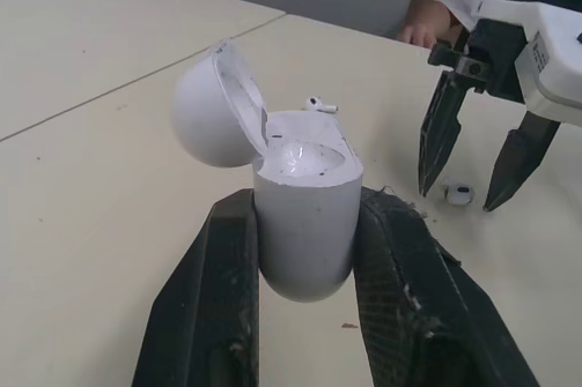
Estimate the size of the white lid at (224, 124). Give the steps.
True size ≈ 2.0 cm
Edges: (195, 66), (244, 164)
Size in pixels = √((244 − 195)² + (164 − 66)²) = 110 px
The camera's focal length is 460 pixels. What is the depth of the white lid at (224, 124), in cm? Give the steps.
Distance from the camera = focal length × true size / size in pixels = 460 × 2.0 / 110 = 8.4 cm
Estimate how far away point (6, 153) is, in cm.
26.5
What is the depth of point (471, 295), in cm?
6.4
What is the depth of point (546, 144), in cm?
23.3
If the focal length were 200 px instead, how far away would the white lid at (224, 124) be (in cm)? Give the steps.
Distance from the camera = focal length × true size / size in pixels = 200 × 2.0 / 110 = 3.6 cm
